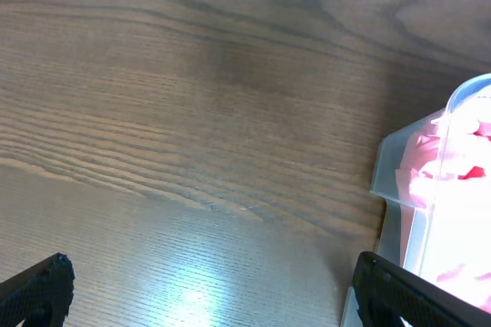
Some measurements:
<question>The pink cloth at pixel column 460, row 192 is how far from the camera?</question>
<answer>8.5 in</answer>
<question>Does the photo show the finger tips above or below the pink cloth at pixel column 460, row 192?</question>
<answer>below</answer>
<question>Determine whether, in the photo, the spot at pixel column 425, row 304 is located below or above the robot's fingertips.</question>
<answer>below</answer>
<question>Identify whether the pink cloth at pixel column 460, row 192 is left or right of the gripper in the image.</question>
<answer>right</answer>
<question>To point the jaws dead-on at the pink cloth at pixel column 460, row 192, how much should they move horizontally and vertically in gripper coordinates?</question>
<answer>7.5 in right, 1.7 in down</answer>
